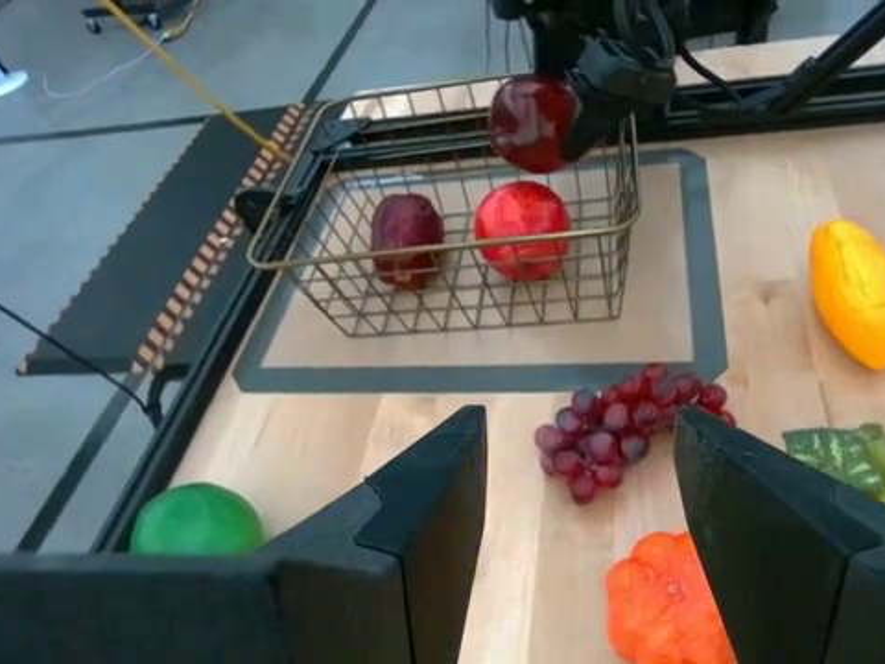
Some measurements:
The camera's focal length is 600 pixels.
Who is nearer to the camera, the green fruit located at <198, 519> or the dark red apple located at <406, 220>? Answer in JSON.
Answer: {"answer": "green fruit"}
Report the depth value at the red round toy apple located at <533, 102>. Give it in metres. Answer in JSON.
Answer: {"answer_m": 0.433}
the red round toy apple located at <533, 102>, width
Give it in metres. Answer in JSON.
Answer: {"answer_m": 0.060}
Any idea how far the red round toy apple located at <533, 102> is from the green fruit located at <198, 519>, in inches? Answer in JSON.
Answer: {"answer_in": 14.2}
